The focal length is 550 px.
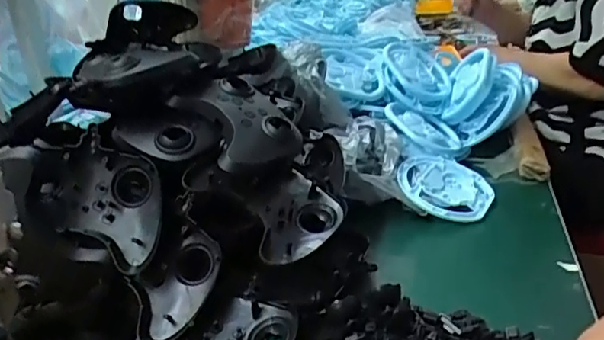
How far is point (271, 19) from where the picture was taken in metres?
1.343

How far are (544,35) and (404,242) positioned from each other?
2.229ft

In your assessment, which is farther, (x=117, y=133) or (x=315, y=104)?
(x=315, y=104)

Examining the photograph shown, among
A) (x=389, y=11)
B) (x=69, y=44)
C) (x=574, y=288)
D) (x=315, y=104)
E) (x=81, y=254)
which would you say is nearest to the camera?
(x=81, y=254)

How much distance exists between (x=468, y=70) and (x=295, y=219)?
0.432m

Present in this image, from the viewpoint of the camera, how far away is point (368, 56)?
2.558 ft

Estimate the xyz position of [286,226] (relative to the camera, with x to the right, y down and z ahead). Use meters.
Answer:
(-0.012, 0.044, 0.428)

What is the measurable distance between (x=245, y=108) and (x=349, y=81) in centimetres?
25.5

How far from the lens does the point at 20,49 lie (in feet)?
2.820

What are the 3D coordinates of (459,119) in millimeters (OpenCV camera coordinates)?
(209, -67, 724)

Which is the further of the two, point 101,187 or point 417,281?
point 417,281

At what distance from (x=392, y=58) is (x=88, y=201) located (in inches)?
18.54

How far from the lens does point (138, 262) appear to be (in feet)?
1.350

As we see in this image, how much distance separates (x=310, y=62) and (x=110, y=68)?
0.224m

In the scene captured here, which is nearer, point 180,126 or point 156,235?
point 156,235

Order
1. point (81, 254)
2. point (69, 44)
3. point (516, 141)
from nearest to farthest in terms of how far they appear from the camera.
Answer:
point (81, 254) < point (516, 141) < point (69, 44)

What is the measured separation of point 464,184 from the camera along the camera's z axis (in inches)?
23.68

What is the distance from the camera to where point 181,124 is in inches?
18.77

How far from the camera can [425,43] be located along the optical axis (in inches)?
45.08

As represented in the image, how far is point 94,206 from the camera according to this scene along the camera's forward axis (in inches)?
16.77

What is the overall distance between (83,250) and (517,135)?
0.539 meters

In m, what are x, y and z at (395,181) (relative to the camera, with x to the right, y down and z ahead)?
(0.098, 0.012, 0.573)

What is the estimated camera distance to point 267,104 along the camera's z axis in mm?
499
